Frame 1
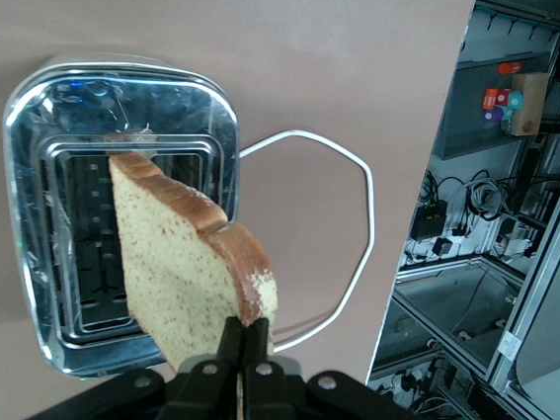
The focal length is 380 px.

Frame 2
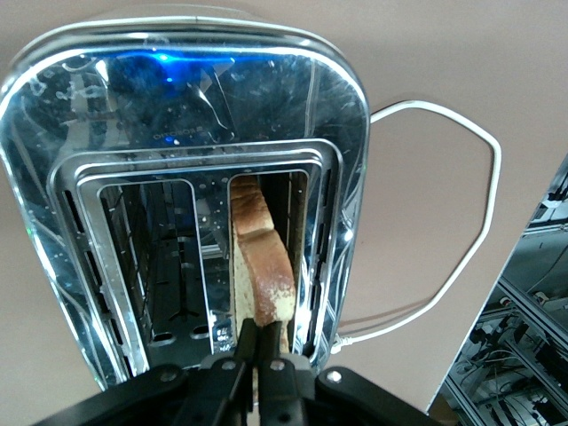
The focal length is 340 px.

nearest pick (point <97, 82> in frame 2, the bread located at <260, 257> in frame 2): Point <97, 82> in frame 2.
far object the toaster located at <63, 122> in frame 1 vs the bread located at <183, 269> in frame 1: The toaster.
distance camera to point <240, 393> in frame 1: 13.1 cm.
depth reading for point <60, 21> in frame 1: 35.0 cm.
